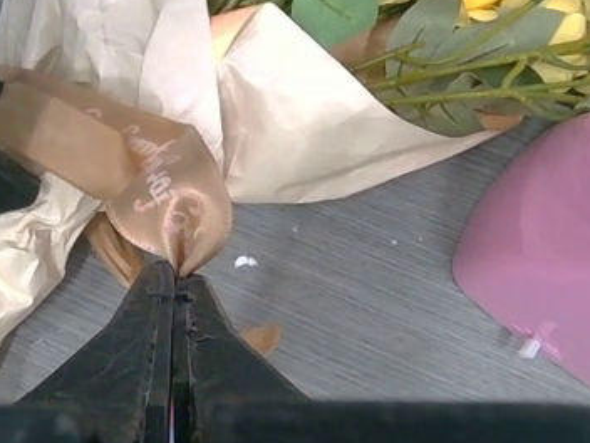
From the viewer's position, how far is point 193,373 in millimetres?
91

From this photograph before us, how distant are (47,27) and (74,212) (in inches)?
3.04

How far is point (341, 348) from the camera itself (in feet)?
1.096

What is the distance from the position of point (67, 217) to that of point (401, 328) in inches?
6.11

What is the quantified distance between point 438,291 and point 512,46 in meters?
0.110

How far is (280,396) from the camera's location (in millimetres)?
84

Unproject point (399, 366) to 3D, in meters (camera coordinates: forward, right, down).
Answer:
(0.333, 0.045, 0.064)

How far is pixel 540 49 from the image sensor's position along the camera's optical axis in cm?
31.1

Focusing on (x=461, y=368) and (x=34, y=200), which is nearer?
(x=34, y=200)

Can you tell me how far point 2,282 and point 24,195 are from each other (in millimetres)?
53

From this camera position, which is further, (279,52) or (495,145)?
(495,145)

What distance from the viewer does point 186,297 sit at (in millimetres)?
124

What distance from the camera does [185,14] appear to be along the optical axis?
0.270 m

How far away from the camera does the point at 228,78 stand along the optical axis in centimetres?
27.2

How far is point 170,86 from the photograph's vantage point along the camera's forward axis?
0.875 feet

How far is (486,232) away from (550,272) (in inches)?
2.34

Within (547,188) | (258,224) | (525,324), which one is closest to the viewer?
(547,188)

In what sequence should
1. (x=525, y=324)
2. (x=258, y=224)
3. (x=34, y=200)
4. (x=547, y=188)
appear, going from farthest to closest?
1. (x=258, y=224)
2. (x=525, y=324)
3. (x=547, y=188)
4. (x=34, y=200)

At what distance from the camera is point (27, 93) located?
0.894 ft

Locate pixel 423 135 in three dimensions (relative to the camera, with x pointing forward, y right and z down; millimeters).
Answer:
(286, 48, -33)

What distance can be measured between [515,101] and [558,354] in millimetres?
107

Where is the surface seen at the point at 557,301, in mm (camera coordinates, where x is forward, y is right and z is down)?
(269, 90, 28)

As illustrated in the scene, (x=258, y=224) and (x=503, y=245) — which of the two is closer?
(x=503, y=245)
